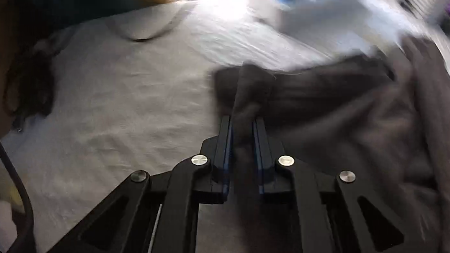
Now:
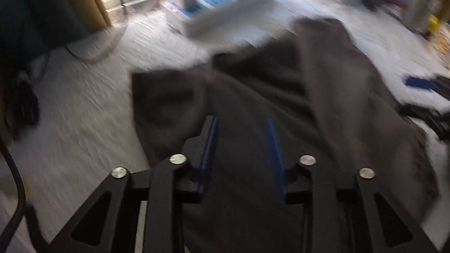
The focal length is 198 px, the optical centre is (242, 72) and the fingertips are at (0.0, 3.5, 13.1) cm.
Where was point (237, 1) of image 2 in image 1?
out of view
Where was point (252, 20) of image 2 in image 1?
[349, 25]
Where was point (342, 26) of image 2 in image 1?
[439, 50]
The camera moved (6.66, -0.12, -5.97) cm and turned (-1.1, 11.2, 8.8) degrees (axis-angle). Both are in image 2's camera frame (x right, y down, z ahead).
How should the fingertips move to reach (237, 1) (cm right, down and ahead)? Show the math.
In image 1: out of view, so can't triangulate
Depth ≈ 29.6 cm
Right of the camera ≈ -0.8 cm
Down from the camera ≈ -11.1 cm
Offset = (right, down, depth) - fingertips = (-0.8, -11.1, 29.6) - (0.0, 3.5, 13.1) = (-0.8, -14.6, 16.5) cm
Between the fingers? no
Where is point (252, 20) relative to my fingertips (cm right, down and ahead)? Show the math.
In image 1: (349, 25)
Lens distortion: too large to triangulate
Depth ≈ 30.4 cm
Right of the camera ≈ 1.6 cm
Down from the camera ≈ -8.2 cm
Offset = (right, down, depth) - fingertips = (1.6, -8.2, 30.4) - (0.0, 3.5, 13.1) = (1.6, -11.7, 17.3) cm
Between the fingers? no
